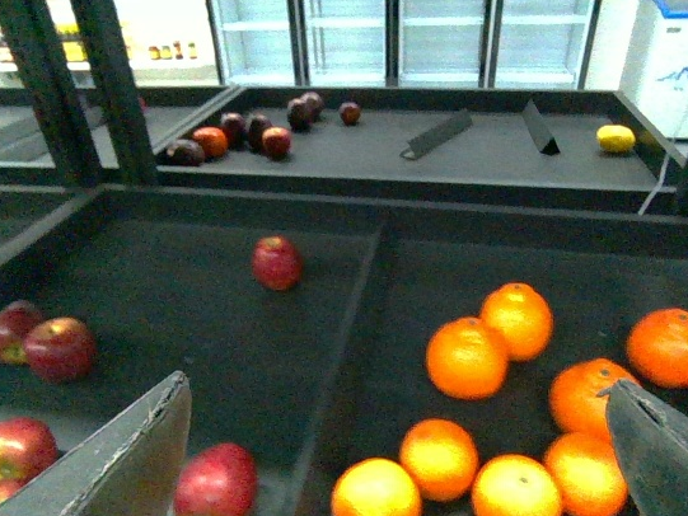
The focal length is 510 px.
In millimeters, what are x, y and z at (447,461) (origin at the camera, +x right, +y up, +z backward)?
(101, -200, -484)

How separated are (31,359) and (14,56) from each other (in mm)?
631

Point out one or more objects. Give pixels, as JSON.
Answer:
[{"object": "yellow fruit", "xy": [617, 139]}]

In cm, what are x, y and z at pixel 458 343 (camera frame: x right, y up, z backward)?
(13.6, -10.2, -59.4)

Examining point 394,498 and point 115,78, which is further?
point 115,78

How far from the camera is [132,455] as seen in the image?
76 mm

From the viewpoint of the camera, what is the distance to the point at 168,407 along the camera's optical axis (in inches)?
3.42

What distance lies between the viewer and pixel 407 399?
2.038 ft

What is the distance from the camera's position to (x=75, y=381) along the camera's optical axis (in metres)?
0.684

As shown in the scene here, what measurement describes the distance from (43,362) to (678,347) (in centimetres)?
77.5

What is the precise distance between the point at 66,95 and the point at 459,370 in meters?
0.940

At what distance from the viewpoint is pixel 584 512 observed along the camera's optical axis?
1.474 feet

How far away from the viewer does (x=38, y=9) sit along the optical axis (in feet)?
3.102

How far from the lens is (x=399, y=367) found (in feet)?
2.202

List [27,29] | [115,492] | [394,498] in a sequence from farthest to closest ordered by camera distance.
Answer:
[27,29]
[394,498]
[115,492]

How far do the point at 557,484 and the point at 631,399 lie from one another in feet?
1.442

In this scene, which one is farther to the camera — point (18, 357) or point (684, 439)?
point (18, 357)

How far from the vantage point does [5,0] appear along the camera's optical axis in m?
0.907
